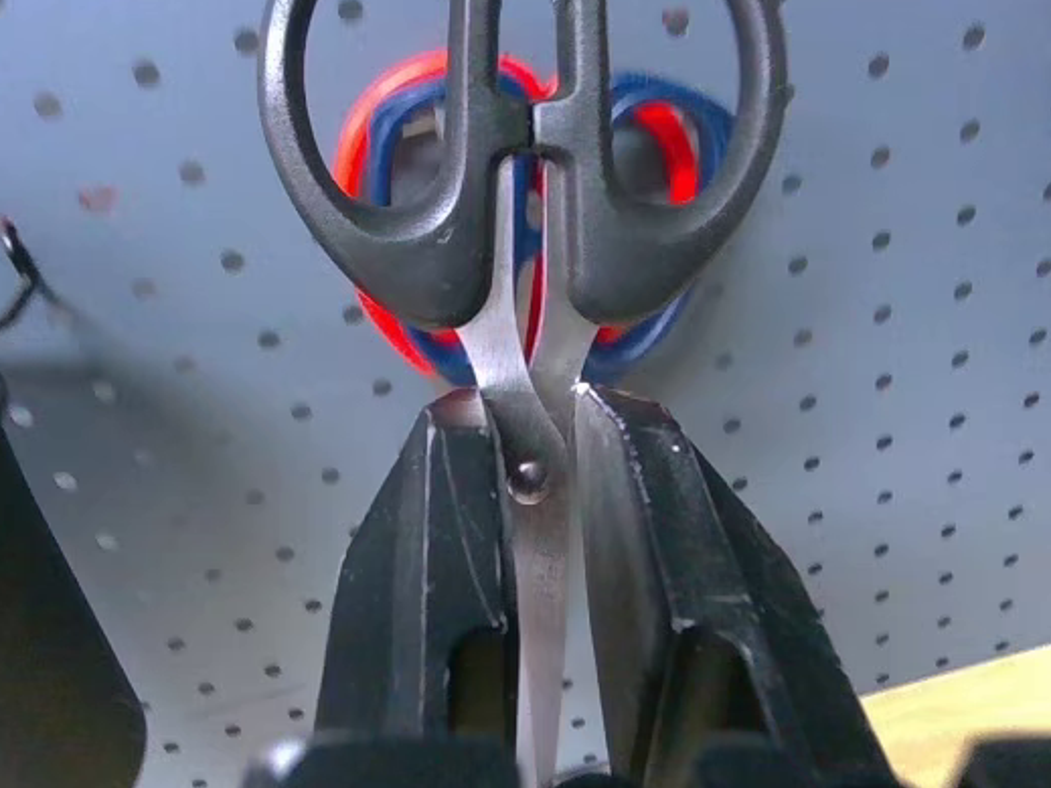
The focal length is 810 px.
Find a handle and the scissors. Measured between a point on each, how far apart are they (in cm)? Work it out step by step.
Handle: pixel (420, 256), depth ≈ 9.1 cm
Scissors: pixel (622, 256), depth ≈ 9.3 cm
Difference across the image ≈ 2.3 cm
Depth difference = 9.3 - 9.1 = 0.2 cm
Distance = √(difference across the image² + depth difference²) = √(2.3² + 0.2²) = 2.3 cm
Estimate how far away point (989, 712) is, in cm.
30.5
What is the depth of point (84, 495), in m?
0.237
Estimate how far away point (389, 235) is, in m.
0.091
